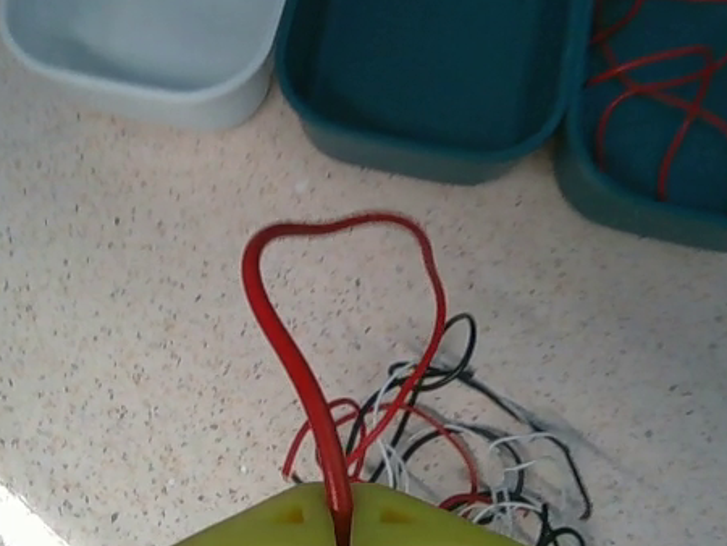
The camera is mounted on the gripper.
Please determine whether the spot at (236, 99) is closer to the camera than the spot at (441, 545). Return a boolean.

False

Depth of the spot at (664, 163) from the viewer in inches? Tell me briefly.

Estimated at 16.0 inches.

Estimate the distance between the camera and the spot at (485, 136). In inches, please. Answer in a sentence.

It's 16.1 inches away.

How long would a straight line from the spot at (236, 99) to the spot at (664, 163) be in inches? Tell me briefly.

Close to 10.6 inches.

